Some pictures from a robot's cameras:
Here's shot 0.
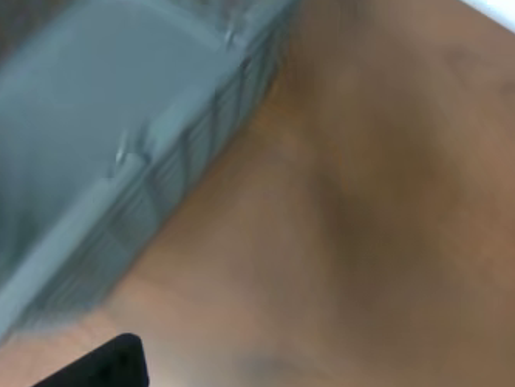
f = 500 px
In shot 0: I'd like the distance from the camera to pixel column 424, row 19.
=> Approx. 67.7 centimeters
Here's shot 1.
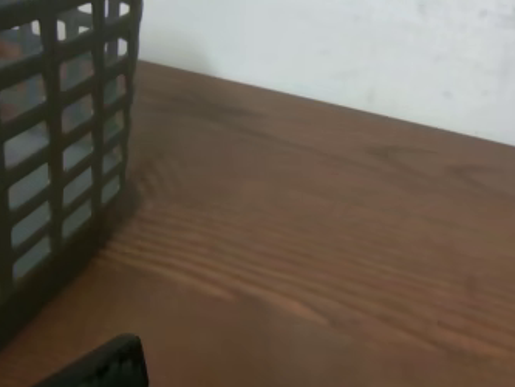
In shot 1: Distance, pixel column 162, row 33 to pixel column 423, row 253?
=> Approx. 42.8 centimeters
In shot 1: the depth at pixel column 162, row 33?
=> Approx. 63.7 centimeters
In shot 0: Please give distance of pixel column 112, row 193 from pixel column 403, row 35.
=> Approx. 49.7 centimeters
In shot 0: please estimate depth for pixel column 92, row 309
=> Approx. 52.1 centimeters
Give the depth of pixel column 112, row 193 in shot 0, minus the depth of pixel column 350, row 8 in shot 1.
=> -22.5 centimeters
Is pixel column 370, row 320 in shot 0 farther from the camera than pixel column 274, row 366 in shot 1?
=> Yes
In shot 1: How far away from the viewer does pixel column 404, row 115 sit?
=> Approx. 59.4 centimeters
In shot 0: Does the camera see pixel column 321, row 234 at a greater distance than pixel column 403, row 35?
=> No
